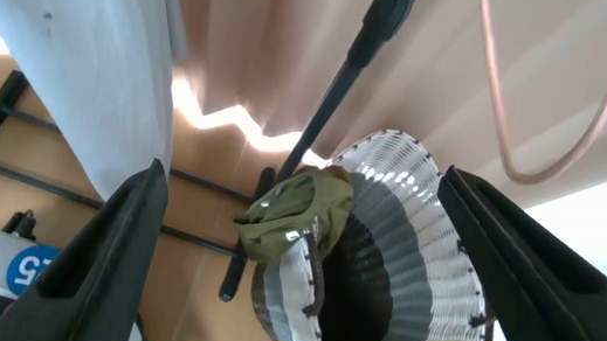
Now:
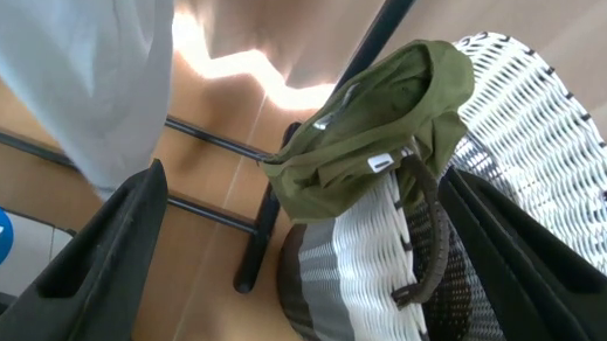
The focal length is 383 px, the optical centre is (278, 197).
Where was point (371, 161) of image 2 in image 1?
[287, 235]
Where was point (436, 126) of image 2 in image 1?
[331, 210]
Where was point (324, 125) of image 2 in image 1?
[267, 205]
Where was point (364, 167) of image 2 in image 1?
[284, 237]
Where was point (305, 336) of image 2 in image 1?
[269, 333]
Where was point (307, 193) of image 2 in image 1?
[256, 246]
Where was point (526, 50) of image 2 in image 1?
[413, 140]
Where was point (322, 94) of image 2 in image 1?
[291, 140]
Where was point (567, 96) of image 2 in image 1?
[438, 174]
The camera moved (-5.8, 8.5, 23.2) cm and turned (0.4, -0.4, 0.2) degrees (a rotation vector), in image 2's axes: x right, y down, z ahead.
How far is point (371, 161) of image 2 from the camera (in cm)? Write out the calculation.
Match in image 1: (287, 235)
Lens distortion: small
Without the rotation = (287, 235) rotated by (-0.4, 0.4, -0.2) degrees = (290, 238)
Disparity in x = 290 − 371 = -81 px
Pixels from centre = 290 − 278 = 12 px
Depth = (focal length × move right − pixels from centre × move ahead) / disparity = (383 × (-5.8) − 12 × 23.2) / (-81) = (-2221.4 − 278.4) / (-81) = -2499.8 / (-81) = 30.9 cm
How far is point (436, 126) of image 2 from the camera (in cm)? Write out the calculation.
Match in image 1: (331, 210)
Lens distortion: small
Without the rotation = (331, 210) rotated by (-0.4, 0.4, -0.2) degrees = (334, 213)
Disparity in x = 334 − 436 = -102 px
Pixels from centre = 334 − 278 = 56 px
Depth = (focal length × move right − pixels from centre × move ahead) / disparity = (383 × (-5.8) − 56 × 23.2) / (-102) = (-2221.4 − 1299.2) / (-102) = -3520.6 / (-102) = 34.5 cm
